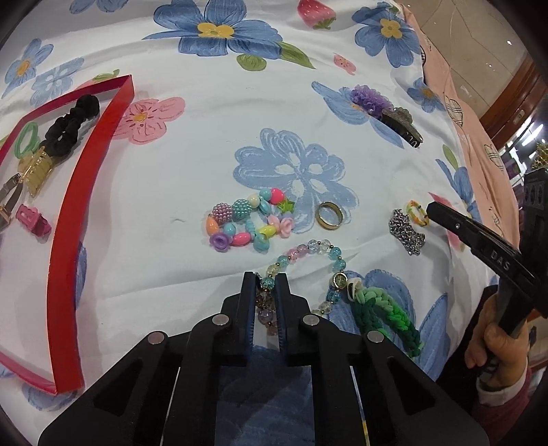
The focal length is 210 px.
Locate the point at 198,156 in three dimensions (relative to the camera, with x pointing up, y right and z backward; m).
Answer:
(0.055, -0.052, -0.157)

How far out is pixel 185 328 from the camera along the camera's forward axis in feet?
0.324

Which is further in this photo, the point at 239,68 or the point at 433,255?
the point at 239,68

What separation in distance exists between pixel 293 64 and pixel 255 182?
0.298 m

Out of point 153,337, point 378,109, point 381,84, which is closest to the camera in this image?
point 153,337

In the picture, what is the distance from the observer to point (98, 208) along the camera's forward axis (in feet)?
0.387

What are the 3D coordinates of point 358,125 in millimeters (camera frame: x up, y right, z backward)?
(132, 124, -236)

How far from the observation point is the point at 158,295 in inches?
4.12

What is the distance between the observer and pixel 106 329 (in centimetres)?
8.5

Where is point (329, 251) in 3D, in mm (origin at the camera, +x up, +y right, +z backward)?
(-18, 47, -146)

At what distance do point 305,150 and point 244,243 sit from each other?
0.374 ft

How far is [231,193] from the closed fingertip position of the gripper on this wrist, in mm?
65

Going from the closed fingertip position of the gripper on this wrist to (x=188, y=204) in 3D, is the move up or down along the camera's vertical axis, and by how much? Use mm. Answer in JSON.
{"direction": "up", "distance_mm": 49}

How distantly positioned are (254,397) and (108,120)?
229mm

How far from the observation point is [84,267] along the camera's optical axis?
97 millimetres

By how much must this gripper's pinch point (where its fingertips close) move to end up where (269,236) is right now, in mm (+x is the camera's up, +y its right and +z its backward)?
(27, 4, -11)

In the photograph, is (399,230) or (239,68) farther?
(239,68)

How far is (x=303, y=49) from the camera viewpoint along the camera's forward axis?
0.329 meters

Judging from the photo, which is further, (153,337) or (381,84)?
(381,84)

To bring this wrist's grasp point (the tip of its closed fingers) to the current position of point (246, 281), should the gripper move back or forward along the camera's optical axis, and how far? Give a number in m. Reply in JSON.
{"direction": "back", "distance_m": 0.022}

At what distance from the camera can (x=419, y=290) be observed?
14.8cm

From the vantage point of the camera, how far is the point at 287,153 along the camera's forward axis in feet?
0.600

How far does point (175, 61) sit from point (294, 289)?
31.7cm

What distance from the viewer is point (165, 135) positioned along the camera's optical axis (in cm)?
15.9

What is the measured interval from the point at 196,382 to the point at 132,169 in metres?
0.152

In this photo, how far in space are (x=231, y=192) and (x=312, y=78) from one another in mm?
283

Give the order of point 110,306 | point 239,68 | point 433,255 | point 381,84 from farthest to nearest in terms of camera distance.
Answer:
point 381,84, point 239,68, point 433,255, point 110,306
